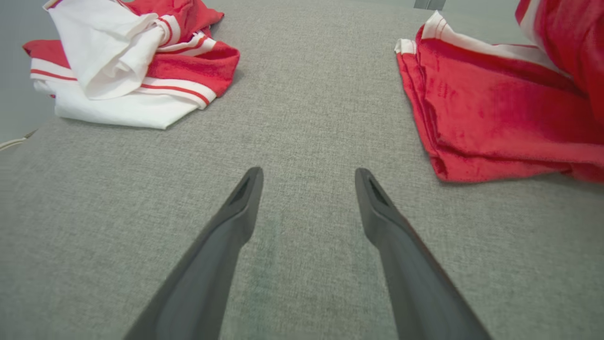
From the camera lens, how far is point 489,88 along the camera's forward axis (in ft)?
0.576

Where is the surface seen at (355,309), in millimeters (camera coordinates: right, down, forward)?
(26, 70, 110)

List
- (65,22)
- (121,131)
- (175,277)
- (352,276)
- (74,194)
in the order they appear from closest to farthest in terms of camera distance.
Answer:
(175,277), (352,276), (74,194), (121,131), (65,22)

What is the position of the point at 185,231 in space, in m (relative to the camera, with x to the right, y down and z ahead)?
(-0.065, 0.038, 0.129)

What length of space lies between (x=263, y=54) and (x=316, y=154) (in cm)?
13.3

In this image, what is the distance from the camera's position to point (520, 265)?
0.116 m

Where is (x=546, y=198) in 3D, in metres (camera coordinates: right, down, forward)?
(0.150, 0.021, 0.134)

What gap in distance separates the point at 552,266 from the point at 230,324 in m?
0.169

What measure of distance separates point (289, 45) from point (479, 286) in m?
0.243

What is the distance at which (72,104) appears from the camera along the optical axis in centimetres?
16.6

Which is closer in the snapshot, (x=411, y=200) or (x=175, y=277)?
(x=175, y=277)

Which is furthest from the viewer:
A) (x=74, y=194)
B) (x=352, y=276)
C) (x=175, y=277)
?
(x=74, y=194)

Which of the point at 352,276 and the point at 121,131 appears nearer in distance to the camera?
the point at 352,276

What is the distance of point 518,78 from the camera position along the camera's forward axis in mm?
179

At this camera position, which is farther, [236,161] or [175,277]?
[236,161]

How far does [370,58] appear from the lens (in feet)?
0.714

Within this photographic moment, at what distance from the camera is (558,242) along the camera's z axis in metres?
0.121

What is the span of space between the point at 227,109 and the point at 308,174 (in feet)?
0.279

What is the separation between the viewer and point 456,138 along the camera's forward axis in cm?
13.8

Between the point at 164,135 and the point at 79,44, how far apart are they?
0.398 ft

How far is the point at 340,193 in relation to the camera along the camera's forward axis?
0.138 m

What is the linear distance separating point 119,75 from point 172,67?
0.128 feet

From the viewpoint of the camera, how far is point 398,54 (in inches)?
8.52
